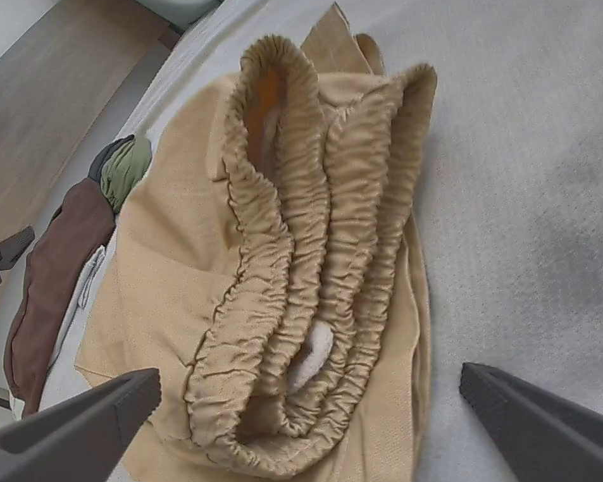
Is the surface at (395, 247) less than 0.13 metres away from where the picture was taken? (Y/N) Y
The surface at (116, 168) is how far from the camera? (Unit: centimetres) 44.4 centimetres
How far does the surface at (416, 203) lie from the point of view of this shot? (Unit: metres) 0.111 metres
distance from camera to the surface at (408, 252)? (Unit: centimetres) 10.5 centimetres
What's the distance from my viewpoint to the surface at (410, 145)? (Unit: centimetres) 10.6 centimetres
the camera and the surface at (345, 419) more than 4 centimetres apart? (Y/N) Y
